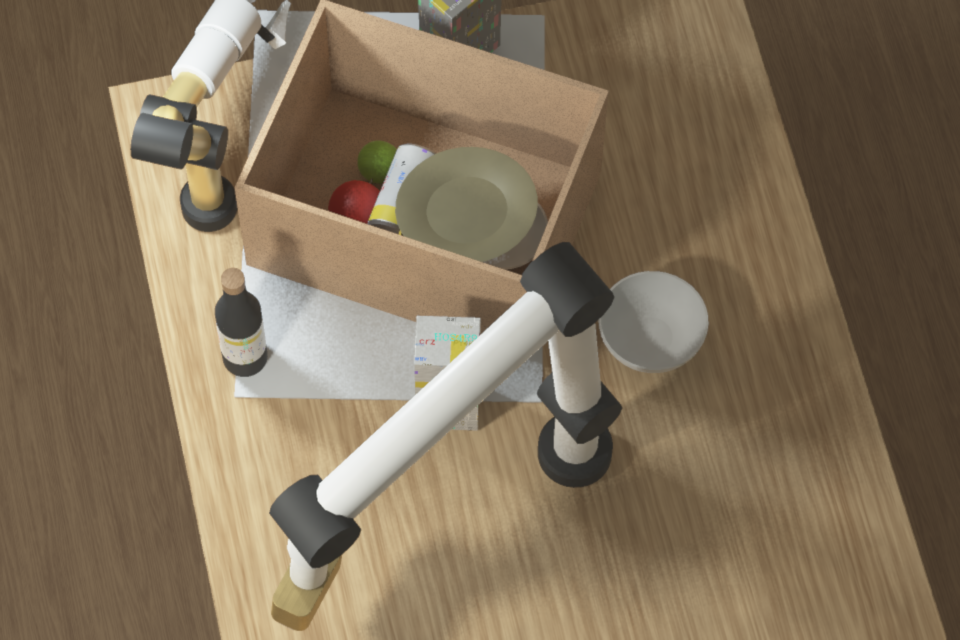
Query: Am I right that the plate at (467,202) is wider than 0.3m?
Result: nope
Query: How far from the camera would you say the bowl at (654,322) is? Round it.
Result: 3.9m
Query: Depth estimate for the bottle, please. Round it.
Result: 3.7m
Query: Could you estimate how far the plate at (467,202) is from the camera? Round it.
Result: 3.8m
